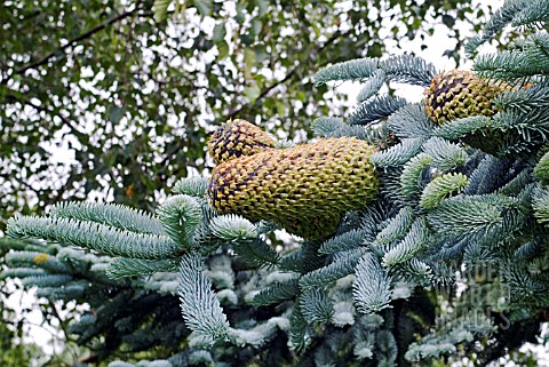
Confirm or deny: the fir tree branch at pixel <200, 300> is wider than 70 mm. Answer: no
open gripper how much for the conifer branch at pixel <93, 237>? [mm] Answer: approx. 22 mm
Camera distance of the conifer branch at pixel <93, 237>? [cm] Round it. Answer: approx. 96 cm
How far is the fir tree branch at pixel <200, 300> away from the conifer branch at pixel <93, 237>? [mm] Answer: approx. 106 mm
